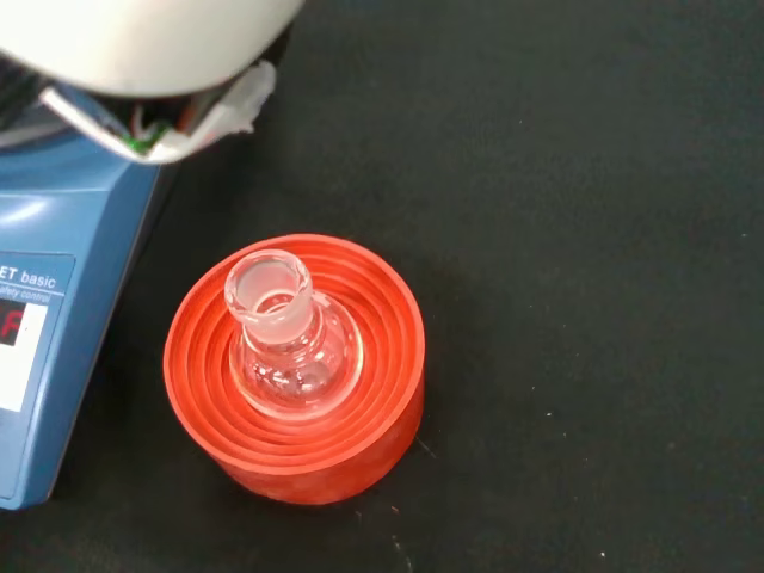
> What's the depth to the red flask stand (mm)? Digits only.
245
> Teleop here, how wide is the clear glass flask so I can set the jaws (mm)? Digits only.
46
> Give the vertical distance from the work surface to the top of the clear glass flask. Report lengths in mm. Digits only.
97
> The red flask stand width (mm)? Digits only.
102
